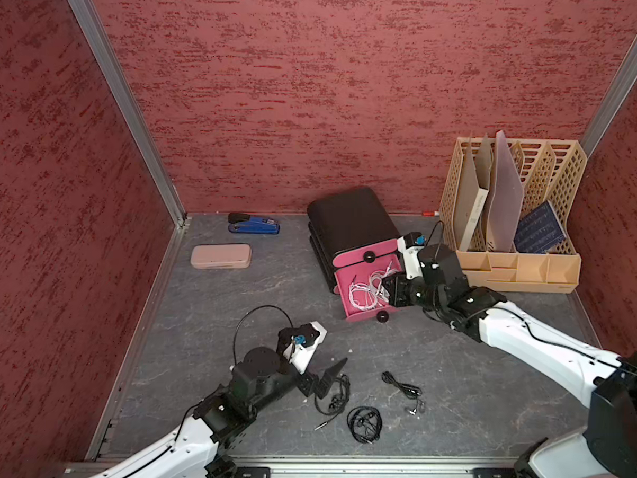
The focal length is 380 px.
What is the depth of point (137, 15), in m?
0.82
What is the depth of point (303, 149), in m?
1.08
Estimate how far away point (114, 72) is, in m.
0.89
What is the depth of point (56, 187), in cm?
74.3
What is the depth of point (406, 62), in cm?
88.6
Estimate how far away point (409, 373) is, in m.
0.91
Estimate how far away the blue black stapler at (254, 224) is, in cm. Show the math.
Edges: (227, 222), (280, 226)
Real size ≈ 16.1 cm
Size in the image = sqrt((280 - 227)^2 + (226 - 222)^2) = 53 px
Depth = focal length * real size / size in the image = 380 * 16.1 / 53 = 115.4 cm
